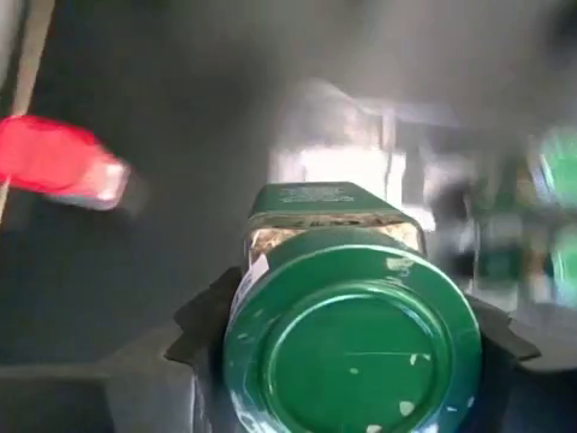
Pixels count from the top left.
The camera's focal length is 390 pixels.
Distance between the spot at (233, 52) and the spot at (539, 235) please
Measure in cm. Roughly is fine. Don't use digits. thirty-two centimetres
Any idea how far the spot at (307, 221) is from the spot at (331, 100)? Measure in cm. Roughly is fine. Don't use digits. thirty-two centimetres
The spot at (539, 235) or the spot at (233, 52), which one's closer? the spot at (539, 235)
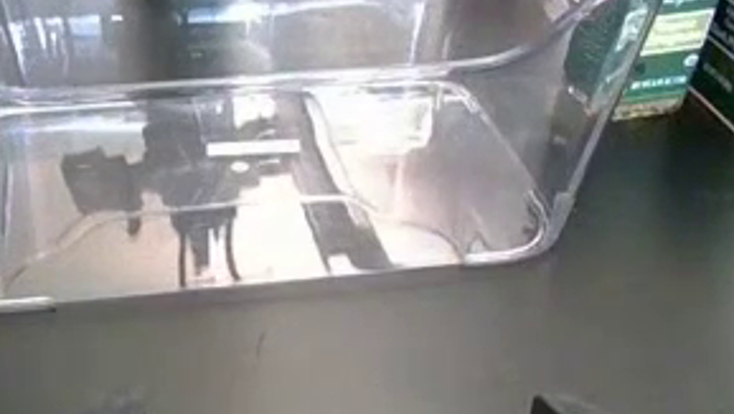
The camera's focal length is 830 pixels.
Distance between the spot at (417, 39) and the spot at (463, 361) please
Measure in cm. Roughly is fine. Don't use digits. eighteen centimetres
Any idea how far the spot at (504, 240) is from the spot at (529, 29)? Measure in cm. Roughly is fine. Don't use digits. nine centimetres
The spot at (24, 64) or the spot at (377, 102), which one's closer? the spot at (377, 102)
